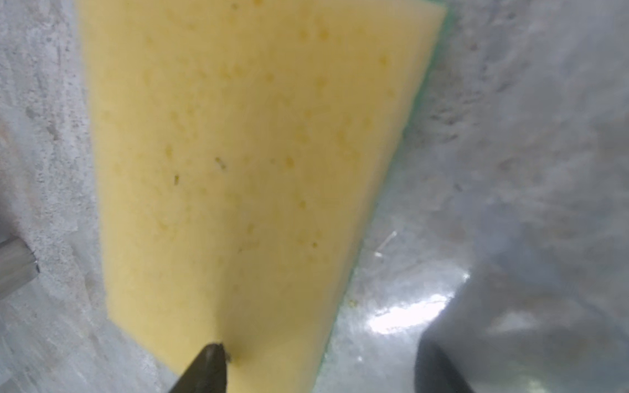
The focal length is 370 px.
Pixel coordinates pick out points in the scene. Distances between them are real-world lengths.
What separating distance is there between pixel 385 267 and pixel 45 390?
0.318 meters

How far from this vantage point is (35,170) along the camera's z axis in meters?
0.160

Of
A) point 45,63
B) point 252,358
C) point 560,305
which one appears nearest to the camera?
point 560,305

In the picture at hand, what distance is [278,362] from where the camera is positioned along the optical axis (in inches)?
3.73

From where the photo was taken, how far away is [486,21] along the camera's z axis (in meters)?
0.060

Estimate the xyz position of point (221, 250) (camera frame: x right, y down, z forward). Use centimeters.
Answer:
(-2.1, 1.1, 8.6)

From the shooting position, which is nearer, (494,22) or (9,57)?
(494,22)

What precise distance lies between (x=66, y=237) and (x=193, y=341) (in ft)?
0.336

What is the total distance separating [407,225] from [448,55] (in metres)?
0.036

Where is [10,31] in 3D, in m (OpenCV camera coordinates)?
(-0.107, -0.055, 0.127)

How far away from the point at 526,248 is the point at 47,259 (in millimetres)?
212

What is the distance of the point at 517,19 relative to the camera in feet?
0.191

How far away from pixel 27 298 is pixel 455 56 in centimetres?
26.8

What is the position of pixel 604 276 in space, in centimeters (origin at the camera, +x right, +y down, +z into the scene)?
(5.4, 1.4, 7.1)

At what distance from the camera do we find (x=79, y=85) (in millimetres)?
121

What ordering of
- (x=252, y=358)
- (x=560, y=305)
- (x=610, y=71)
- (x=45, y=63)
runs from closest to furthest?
(x=610, y=71) < (x=560, y=305) < (x=252, y=358) < (x=45, y=63)

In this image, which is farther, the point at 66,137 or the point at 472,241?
the point at 66,137

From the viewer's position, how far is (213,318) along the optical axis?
99 mm

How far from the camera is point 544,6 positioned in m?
0.056

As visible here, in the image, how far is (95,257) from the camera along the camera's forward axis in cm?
16.6

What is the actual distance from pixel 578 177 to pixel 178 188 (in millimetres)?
79

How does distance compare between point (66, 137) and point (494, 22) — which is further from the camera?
point (66, 137)

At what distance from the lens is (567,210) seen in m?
0.068
